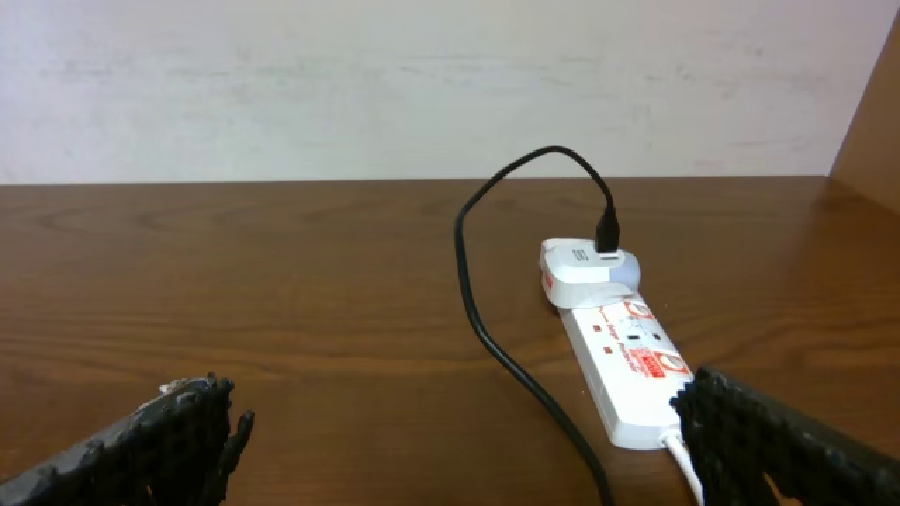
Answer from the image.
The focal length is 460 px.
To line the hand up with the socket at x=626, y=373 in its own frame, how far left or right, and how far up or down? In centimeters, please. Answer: 11.2 cm right and 11.7 cm down
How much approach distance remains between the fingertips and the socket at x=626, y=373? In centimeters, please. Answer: About 15.7 cm
